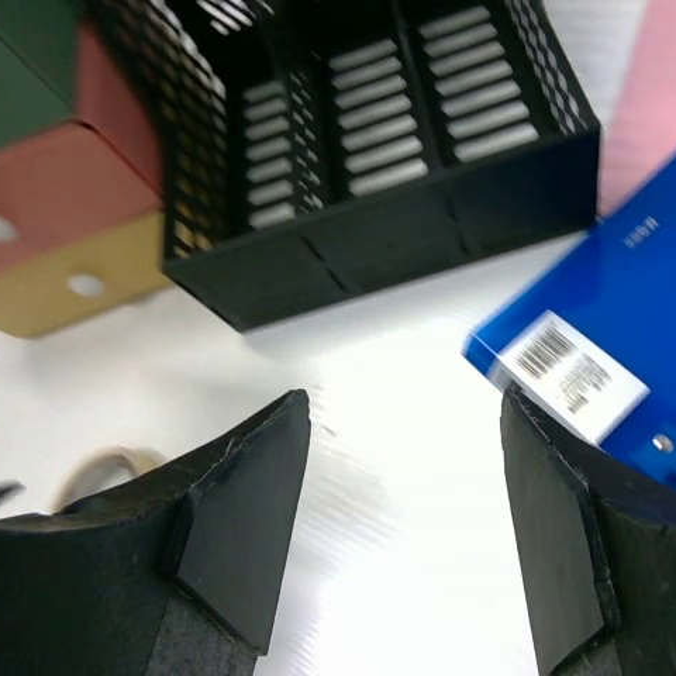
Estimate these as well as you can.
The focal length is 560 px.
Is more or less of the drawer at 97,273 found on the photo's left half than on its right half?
more
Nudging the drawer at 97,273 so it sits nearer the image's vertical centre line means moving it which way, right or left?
right
